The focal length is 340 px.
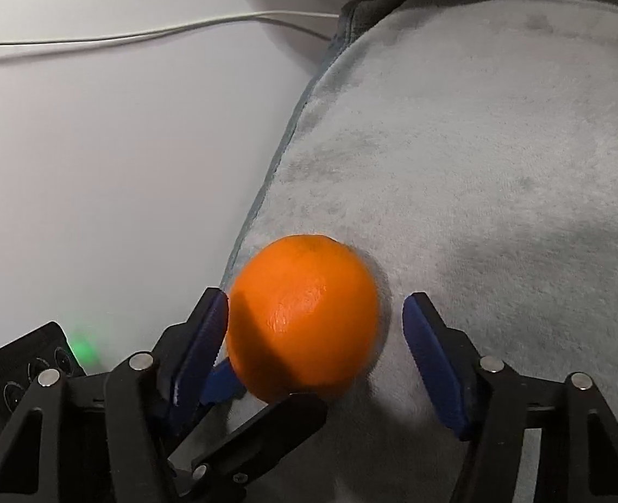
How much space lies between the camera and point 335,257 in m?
0.130

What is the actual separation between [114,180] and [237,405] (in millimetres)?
157

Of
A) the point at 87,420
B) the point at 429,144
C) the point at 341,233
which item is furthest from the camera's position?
the point at 341,233

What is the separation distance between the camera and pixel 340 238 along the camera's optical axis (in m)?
0.171

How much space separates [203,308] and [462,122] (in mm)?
134

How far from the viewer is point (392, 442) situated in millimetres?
124

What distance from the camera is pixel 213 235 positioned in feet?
0.763

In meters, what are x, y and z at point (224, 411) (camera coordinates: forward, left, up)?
(0.197, 0.055, -0.106)

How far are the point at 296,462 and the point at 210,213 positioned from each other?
167 mm

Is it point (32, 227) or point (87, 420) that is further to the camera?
point (32, 227)

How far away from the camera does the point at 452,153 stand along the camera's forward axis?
0.447 ft

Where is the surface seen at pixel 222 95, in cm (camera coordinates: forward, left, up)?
(19.4, 5.6, 9.9)

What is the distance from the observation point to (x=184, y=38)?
16.2cm

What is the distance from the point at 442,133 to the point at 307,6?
146mm

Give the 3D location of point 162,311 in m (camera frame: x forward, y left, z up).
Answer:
(0.229, 0.107, -0.046)

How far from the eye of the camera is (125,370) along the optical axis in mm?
72

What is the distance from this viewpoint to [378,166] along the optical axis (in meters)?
0.164

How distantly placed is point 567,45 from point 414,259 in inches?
5.05

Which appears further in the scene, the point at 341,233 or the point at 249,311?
the point at 341,233

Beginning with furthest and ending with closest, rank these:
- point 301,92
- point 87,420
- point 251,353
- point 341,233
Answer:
point 301,92
point 341,233
point 251,353
point 87,420

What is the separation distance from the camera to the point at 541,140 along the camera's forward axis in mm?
107

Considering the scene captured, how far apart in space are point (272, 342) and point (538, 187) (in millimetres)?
117

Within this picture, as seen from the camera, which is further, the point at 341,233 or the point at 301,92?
the point at 301,92
